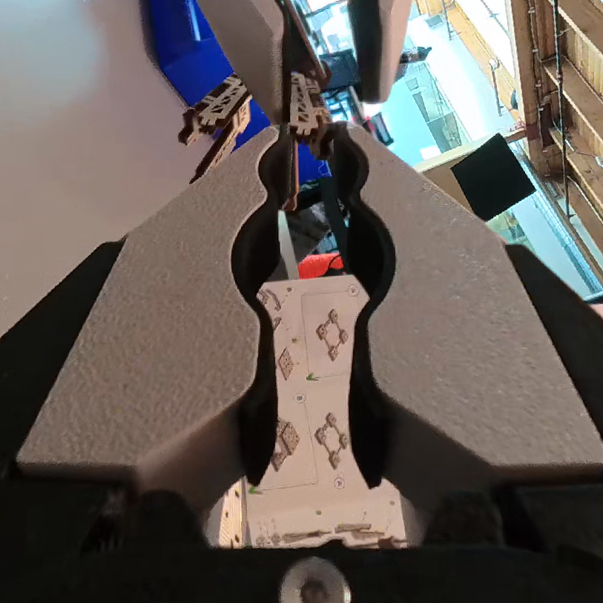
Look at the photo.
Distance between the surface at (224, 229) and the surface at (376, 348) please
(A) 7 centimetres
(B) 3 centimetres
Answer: B
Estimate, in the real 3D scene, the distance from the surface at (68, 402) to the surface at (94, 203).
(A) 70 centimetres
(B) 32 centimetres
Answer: B
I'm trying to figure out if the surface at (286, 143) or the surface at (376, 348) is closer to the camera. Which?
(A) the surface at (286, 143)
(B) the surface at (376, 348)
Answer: B
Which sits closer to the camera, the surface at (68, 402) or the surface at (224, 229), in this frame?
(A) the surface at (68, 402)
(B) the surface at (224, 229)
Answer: A
